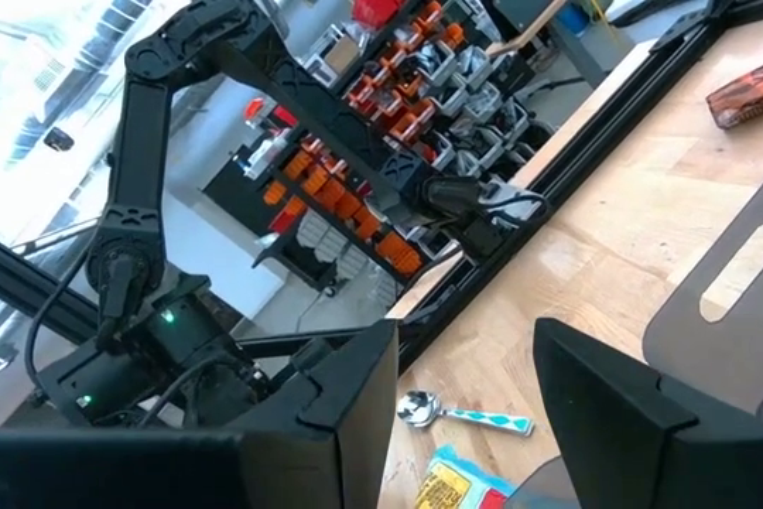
Suppose the image is mirrored across its horizontal midline. Is the teal-and-white handle seen at (517, 424) then right or left of centre? Answer in JSON.
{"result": "right"}
If this photo were cut into a left photo and a right photo, which one, right or left, would the teal-and-white handle seen at (517, 424) mostly be missing from? Answer in JSON.
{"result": "left"}
